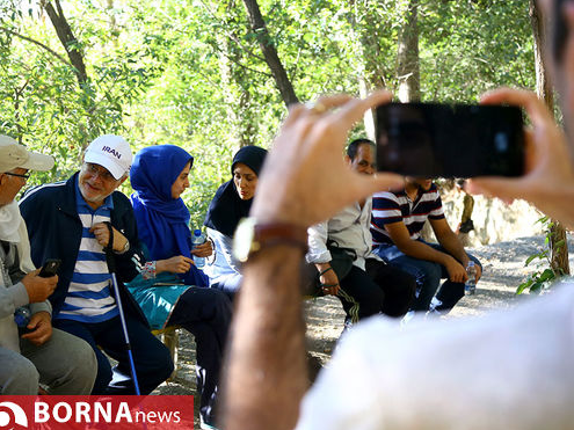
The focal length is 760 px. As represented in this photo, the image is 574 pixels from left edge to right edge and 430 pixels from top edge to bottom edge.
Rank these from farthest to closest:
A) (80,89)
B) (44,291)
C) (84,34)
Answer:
(84,34) → (80,89) → (44,291)

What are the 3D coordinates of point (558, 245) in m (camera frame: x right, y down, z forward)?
(1.77, 0.20, 4.89)

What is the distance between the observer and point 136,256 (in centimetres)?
449

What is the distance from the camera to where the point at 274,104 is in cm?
1188

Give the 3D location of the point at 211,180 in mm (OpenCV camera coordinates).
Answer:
(-1224, -565, 12329)

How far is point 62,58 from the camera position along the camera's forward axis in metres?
9.41

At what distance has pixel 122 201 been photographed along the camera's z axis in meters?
4.59

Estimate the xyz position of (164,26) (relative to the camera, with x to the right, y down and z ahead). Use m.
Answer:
(-2.02, -3.11, 12.54)

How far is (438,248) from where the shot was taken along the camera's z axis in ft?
20.0

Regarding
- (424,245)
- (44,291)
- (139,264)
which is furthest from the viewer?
(424,245)

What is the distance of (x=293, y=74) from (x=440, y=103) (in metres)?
10.9

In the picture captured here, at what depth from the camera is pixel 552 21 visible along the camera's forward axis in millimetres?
768

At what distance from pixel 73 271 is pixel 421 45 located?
36.1 ft

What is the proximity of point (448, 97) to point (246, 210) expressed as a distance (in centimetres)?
950

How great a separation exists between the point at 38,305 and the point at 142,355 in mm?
704

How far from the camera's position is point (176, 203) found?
5.17 metres

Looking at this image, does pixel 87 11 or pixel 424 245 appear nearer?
pixel 424 245

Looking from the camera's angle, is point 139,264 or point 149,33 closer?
point 139,264

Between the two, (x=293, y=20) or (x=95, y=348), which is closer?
(x=95, y=348)

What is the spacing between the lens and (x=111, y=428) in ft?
14.7

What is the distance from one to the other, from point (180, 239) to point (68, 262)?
99 centimetres

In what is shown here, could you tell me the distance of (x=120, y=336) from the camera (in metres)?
4.33

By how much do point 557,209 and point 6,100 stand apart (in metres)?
6.93
